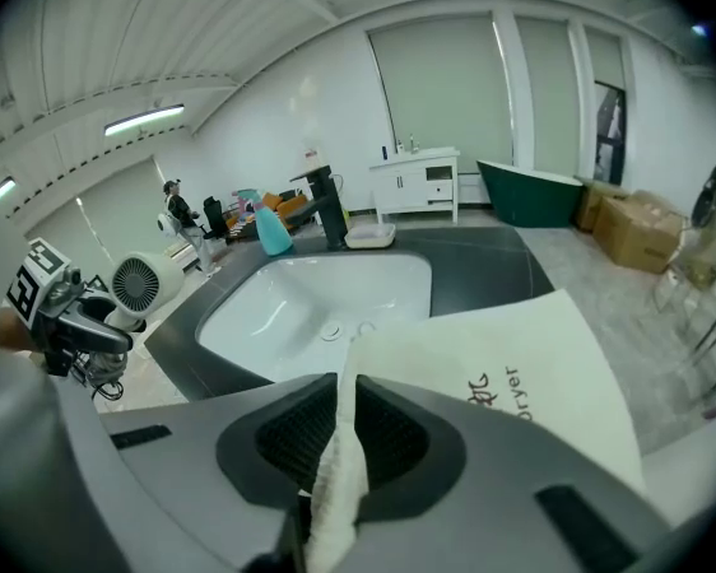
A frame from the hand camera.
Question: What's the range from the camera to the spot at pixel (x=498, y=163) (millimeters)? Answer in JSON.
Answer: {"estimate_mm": 1859}

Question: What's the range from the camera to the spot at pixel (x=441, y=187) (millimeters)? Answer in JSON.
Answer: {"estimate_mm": 1873}

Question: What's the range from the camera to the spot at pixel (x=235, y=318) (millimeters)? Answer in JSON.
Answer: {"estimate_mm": 385}

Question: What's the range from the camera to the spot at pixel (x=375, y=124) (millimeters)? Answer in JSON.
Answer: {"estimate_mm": 2022}

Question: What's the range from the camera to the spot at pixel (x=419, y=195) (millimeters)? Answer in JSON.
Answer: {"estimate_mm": 2009}

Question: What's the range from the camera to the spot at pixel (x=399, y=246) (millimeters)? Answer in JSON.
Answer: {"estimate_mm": 384}

